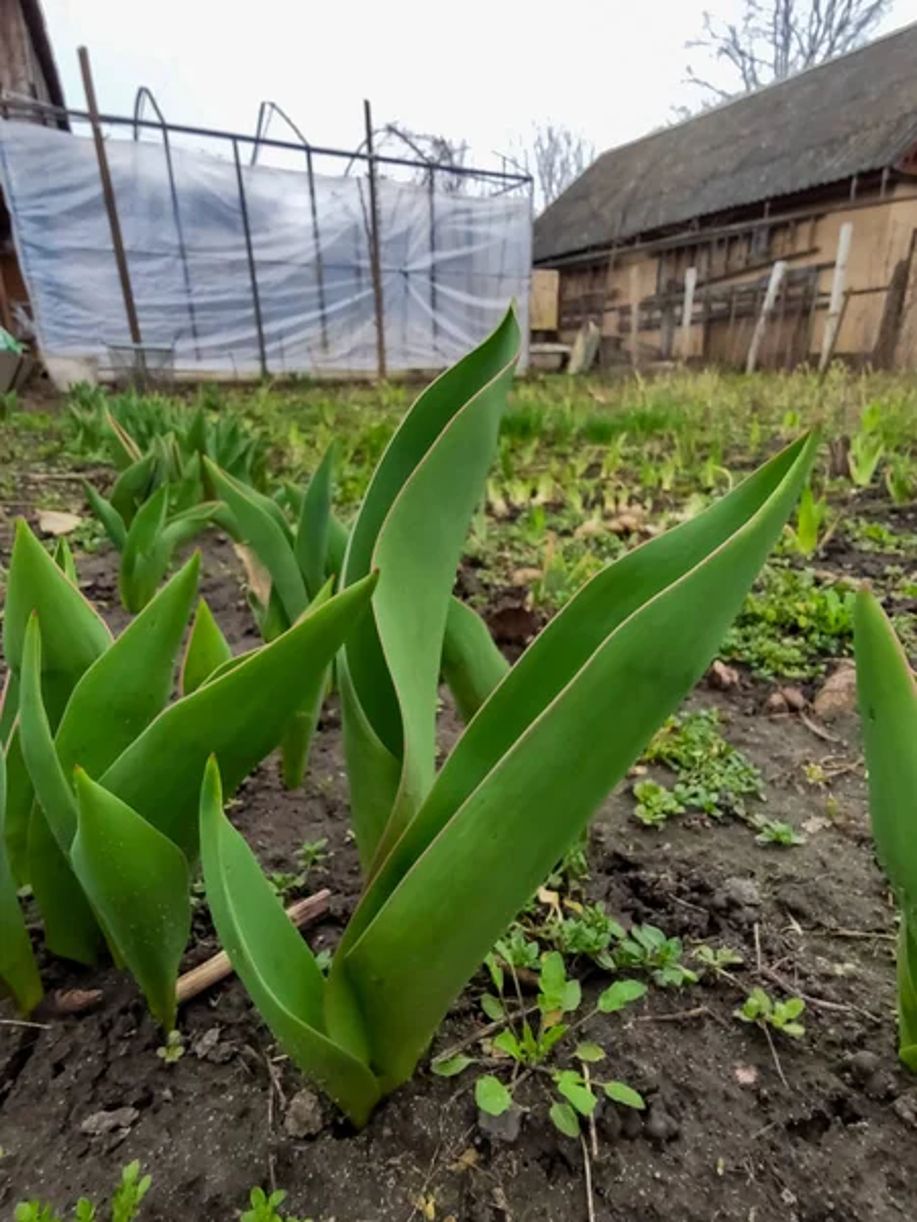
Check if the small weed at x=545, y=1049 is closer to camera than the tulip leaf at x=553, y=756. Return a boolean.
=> False
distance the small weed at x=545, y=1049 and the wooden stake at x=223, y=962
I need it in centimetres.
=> About 9.7 cm
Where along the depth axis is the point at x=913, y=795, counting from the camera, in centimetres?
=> About 22.3 cm
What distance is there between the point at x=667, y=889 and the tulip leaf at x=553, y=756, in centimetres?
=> About 16.9 cm
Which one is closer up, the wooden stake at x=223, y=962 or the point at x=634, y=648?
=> The point at x=634, y=648
